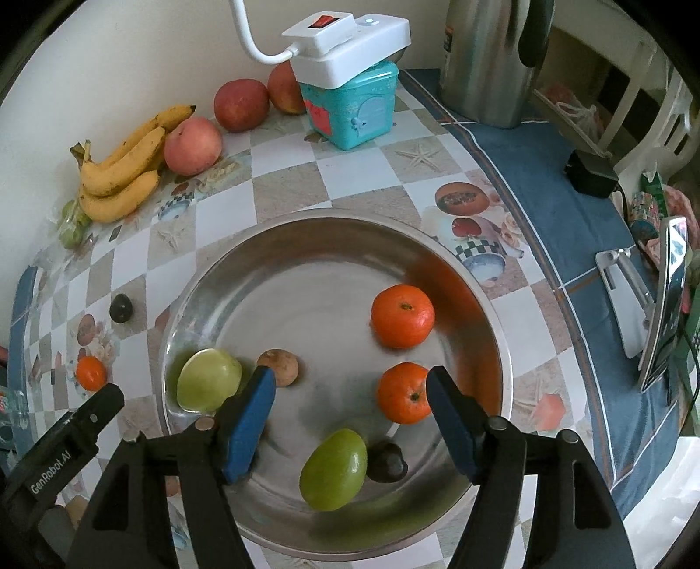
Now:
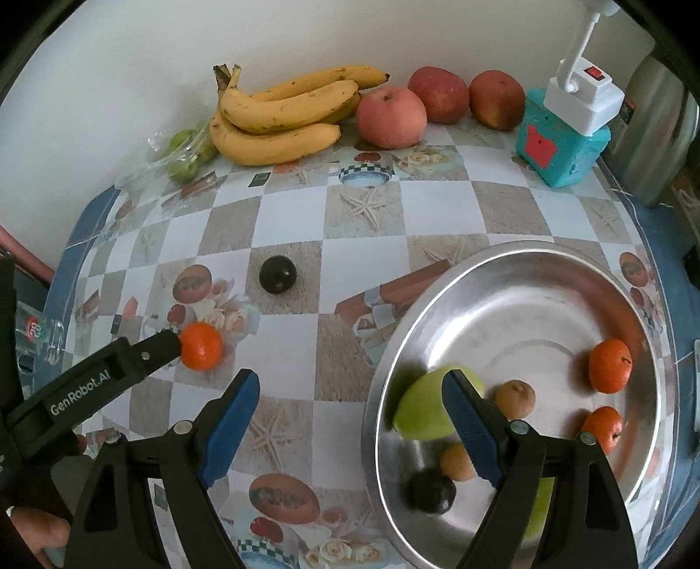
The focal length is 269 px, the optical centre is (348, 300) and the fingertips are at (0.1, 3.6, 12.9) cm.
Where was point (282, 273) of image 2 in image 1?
[121, 307]
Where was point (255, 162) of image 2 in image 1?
[111, 219]
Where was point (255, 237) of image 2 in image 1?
[112, 283]
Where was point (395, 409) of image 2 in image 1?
[175, 390]
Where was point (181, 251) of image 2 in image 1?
[77, 307]
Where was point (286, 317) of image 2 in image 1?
[132, 338]
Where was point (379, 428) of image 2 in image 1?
[165, 406]
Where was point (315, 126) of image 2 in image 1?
[140, 177]
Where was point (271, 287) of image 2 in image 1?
[118, 319]
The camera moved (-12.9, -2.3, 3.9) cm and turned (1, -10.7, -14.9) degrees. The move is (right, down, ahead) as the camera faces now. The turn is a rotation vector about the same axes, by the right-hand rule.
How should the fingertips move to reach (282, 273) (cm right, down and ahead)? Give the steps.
In image 1: (121, 307)
Lens distortion: too large to triangulate
Estimated depth ~ 18.7 cm
Right of the camera ~ -4.7 cm
Down from the camera ~ -2.0 cm
Offset = (right, down, depth) - fingertips = (-4.7, -2.0, 18.7) - (0.1, 3.6, 12.9) = (-4.8, -5.6, 5.8) cm
Between the fingers? no
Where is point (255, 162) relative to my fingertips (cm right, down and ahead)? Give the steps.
In image 1: (111, 219)
Lens distortion: too large to triangulate
Estimated depth ~ 25.9 cm
Right of the camera ~ -10.4 cm
Down from the camera ~ -15.4 cm
Offset = (right, down, depth) - fingertips = (-10.4, -15.4, 25.9) - (0.1, 3.6, 12.9) = (-10.5, -19.0, 13.0) cm
Between the fingers? no
